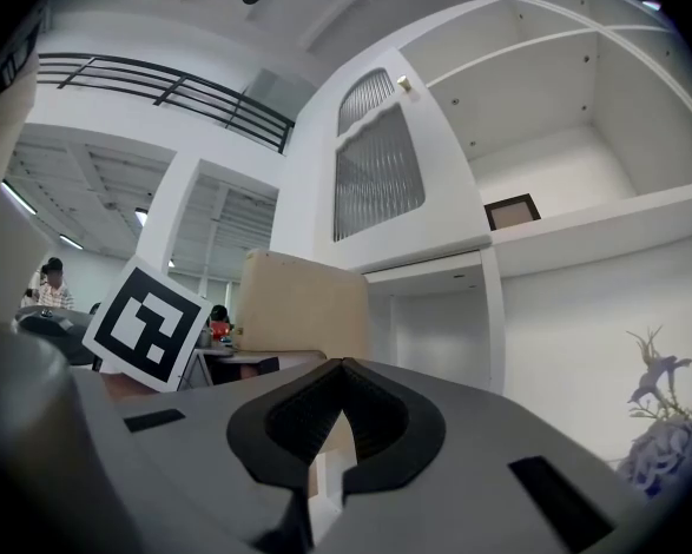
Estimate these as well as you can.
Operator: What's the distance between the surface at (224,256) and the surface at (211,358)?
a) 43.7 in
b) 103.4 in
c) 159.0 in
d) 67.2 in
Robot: c
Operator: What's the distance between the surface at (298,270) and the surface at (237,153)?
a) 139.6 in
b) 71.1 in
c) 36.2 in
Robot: b
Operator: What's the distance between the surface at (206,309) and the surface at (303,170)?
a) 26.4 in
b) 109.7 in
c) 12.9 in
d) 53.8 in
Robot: d
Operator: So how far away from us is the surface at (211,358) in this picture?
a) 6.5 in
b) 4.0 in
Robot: b
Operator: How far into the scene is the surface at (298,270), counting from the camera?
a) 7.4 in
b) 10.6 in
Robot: a
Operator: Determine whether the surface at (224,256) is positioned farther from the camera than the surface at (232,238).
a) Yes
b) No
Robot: a
